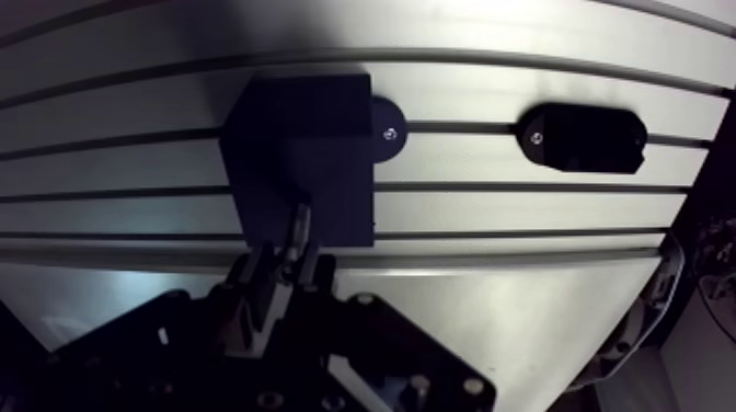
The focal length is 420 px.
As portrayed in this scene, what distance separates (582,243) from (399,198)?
0.178 metres

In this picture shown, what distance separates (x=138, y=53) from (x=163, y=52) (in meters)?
0.019

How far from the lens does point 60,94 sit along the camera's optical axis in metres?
0.238

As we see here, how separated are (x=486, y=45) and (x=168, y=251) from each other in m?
0.308

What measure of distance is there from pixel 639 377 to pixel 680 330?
1.422 ft

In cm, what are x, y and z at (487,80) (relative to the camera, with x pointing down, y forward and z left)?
(-8.4, 24.0, -7.6)

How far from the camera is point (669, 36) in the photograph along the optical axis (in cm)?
20.5

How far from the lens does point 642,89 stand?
23.4 centimetres

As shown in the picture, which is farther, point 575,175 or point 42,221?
point 42,221

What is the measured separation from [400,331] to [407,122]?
18.2 cm

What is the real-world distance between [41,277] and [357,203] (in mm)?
396

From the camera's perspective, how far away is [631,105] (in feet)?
0.801

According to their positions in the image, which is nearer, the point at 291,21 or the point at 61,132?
the point at 291,21

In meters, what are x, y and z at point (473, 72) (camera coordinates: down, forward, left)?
(-0.087, 0.237, -0.066)

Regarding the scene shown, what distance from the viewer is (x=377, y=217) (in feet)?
1.049

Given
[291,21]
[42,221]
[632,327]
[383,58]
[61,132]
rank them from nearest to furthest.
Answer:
[291,21] < [383,58] < [61,132] < [42,221] < [632,327]

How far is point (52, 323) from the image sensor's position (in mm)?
436

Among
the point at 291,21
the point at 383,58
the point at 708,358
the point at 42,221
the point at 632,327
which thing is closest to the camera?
the point at 291,21

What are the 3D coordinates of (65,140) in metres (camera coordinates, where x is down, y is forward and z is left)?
(-0.060, 0.263, 0.233)

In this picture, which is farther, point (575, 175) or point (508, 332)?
point (508, 332)

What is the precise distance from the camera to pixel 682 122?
0.249 meters

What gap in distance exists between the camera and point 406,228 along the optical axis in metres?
0.327

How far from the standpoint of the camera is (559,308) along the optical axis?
38.8 centimetres
